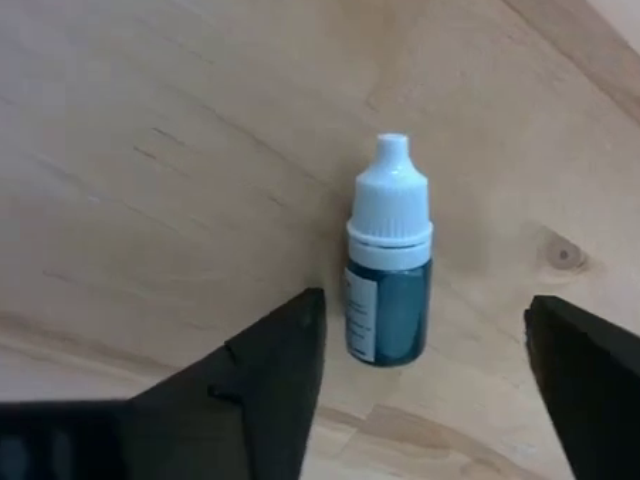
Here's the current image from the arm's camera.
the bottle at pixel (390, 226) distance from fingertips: 2.7 cm
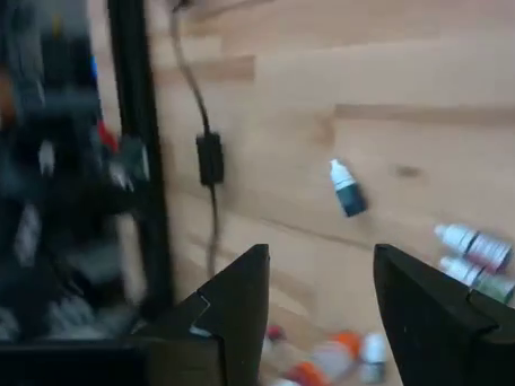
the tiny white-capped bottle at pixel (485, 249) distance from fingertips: 16.9 cm
